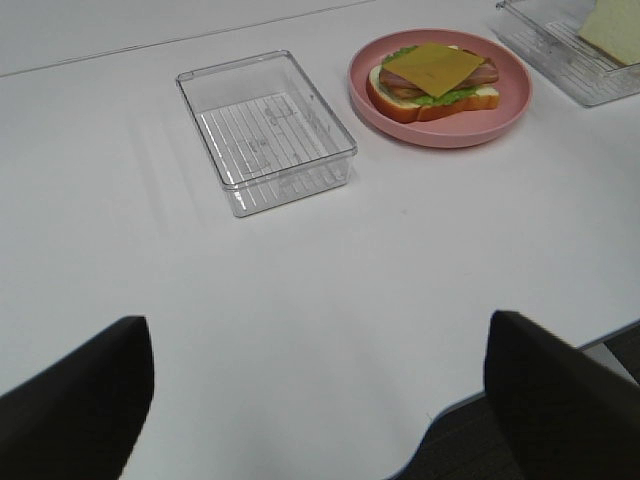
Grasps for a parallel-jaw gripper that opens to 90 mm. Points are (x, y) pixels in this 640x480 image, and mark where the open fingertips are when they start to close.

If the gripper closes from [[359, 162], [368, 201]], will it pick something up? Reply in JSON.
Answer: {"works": false, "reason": "finger_hits_object"}

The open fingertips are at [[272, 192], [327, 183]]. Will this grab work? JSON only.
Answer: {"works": false, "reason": "too_narrow"}

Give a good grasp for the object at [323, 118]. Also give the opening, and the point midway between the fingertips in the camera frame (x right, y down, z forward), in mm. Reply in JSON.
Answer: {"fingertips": [[300, 125], [337, 112]], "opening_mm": 47, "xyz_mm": [1, -108, 538]}

